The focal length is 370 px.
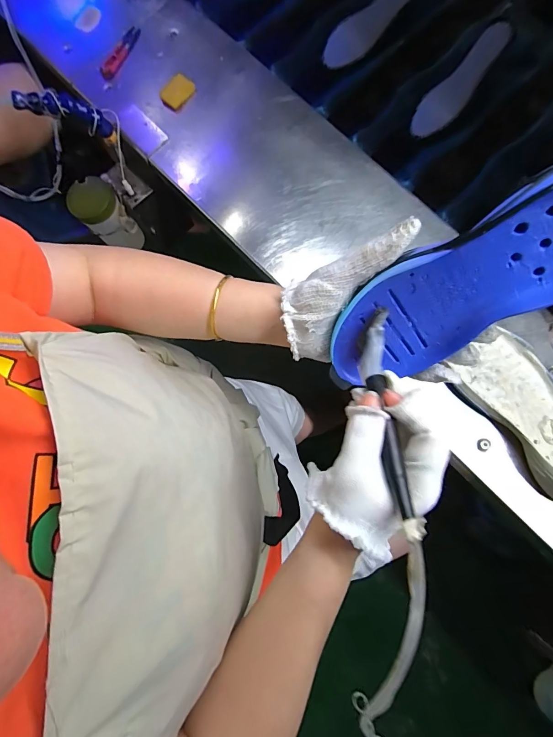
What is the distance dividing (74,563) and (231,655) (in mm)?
169

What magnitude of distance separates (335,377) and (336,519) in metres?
0.12

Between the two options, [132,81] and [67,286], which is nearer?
[67,286]

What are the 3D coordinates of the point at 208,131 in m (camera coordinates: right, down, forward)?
(-0.109, -0.378, 0.581)

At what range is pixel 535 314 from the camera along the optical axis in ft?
1.68

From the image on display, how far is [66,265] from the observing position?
29.3cm

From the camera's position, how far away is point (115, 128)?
1.849 ft

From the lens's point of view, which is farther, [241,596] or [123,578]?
[241,596]

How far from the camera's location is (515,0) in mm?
641

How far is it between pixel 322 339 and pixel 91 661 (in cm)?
24.9

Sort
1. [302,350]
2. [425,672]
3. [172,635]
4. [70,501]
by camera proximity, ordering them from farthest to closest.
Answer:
[425,672]
[302,350]
[172,635]
[70,501]

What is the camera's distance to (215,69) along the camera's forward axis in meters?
0.59

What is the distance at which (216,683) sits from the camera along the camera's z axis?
0.26m

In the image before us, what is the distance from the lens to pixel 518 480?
18.78 inches

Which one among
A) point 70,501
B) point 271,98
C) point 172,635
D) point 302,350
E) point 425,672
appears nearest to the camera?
point 70,501

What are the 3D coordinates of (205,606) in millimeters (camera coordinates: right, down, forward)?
(-44, 146, 224)

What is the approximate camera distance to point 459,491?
1208mm

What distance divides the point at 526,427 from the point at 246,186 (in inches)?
20.28

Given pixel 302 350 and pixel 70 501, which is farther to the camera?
pixel 302 350

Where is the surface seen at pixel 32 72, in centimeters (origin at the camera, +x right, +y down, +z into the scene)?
(-45.5, -55.1, 68.0)

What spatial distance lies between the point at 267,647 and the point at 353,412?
17.4 centimetres

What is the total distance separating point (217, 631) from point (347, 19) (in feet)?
2.81

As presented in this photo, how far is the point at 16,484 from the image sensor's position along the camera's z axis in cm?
17.3
